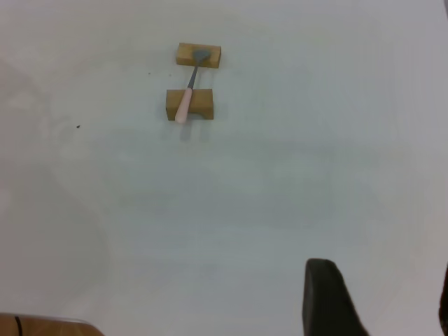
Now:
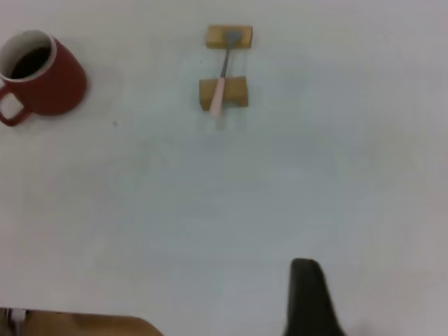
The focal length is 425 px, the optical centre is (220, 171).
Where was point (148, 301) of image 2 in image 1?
[95, 305]
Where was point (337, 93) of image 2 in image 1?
[298, 113]
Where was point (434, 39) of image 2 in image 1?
[387, 73]
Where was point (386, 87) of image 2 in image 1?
[343, 111]
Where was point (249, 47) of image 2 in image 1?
[217, 66]
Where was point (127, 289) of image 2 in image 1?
[73, 292]
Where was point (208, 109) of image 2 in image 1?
[173, 118]
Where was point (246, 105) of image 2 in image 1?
[212, 118]
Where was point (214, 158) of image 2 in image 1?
[176, 165]
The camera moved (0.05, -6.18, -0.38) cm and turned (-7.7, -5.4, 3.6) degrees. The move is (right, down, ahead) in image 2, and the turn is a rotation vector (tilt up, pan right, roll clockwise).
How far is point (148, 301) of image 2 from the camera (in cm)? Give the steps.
In image 1: (95, 305)
Lens distortion: small
With the camera's turn undone = (95, 305) rotated by (7.7, 5.4, -3.6) degrees = (147, 248)
Parallax in y = 248 − 301 = -53 px
Pixels from centre = 248 − 171 = 77 px
Depth = (focal length × move down − pixels from centre × move ahead) ÷ parallax = (425 × (-6.18) − 77 × (-0.38)) ÷ (-53) = (-2626.5 − (-29.26)) ÷ (-53) = -2597.24 ÷ (-53) = 49.0 cm
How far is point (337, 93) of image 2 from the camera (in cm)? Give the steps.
In image 1: (298, 113)
Lens distortion: small
With the camera's turn undone = (298, 113) rotated by (7.7, 5.4, -3.6) degrees = (337, 45)
Parallax in y = 45 − 93 = -48 px
Pixels from centre = 45 − 171 = -126 px
Depth = (focal length × move down − pixels from centre × move ahead) ÷ parallax = (425 × (-6.18) − (-126) × (-0.38)) ÷ (-48) = (-2626.5 − 47.88) ÷ (-48) = -2674.38 ÷ (-48) = 55.7 cm
